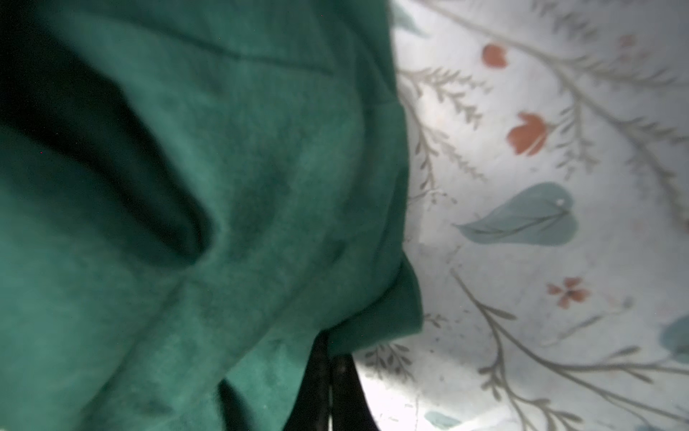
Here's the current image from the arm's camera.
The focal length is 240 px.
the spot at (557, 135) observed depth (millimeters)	74
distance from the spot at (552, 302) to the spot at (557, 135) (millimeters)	51
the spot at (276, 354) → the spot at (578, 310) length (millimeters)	107
